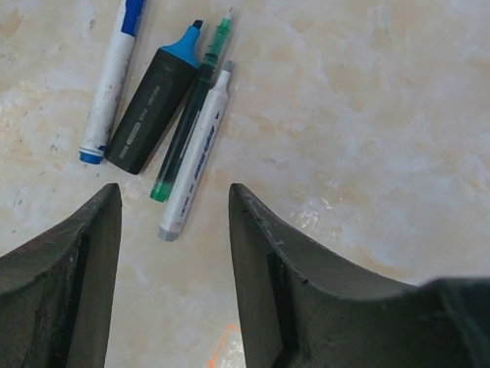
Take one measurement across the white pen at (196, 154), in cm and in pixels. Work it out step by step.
Real size: about 11.2 cm
Opposite edges: (166, 240), (229, 61)
Size in the image = sqrt((229 - 166)^2 + (240 - 61)^2) = 190 px
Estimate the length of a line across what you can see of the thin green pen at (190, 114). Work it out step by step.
Real size: about 12.4 cm
Opposite edges: (157, 200), (232, 9)
Size in the image = sqrt((232 - 157)^2 + (200 - 9)^2) = 205 px
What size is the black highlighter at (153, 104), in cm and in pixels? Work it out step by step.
Real size: about 9.9 cm
Opposite edges: (119, 168), (199, 21)
Size in the image = sqrt((199 - 119)^2 + (168 - 21)^2) = 167 px
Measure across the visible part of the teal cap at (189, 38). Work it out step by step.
Real size: about 2.6 cm
Opposite edges: (179, 58), (199, 20)
Size in the image = sqrt((199 - 179)^2 + (58 - 20)^2) = 43 px
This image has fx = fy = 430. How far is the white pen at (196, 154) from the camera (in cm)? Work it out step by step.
Distance from the camera = focal length * real size / size in the image = 430 * 11.2 / 190 = 25.3 cm
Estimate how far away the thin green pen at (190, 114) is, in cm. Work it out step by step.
Distance from the camera = focal length * real size / size in the image = 430 * 12.4 / 205 = 26.0 cm
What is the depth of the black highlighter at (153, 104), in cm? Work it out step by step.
Distance from the camera = focal length * real size / size in the image = 430 * 9.9 / 167 = 25.5 cm
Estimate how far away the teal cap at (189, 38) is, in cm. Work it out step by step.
Distance from the camera = focal length * real size / size in the image = 430 * 2.6 / 43 = 26.0 cm
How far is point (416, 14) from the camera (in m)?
0.247
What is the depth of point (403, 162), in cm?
24.2
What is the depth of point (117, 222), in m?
0.133
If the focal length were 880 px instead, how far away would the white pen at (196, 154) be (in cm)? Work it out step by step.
Distance from the camera = focal length * real size / size in the image = 880 * 11.2 / 190 = 51.9 cm
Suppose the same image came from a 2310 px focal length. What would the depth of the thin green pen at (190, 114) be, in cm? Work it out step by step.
Distance from the camera = focal length * real size / size in the image = 2310 * 12.4 / 205 = 139.7 cm
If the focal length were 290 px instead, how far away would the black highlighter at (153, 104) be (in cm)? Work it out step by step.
Distance from the camera = focal length * real size / size in the image = 290 * 9.9 / 167 = 17.2 cm
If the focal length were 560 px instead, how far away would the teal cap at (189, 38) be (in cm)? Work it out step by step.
Distance from the camera = focal length * real size / size in the image = 560 * 2.6 / 43 = 33.9 cm
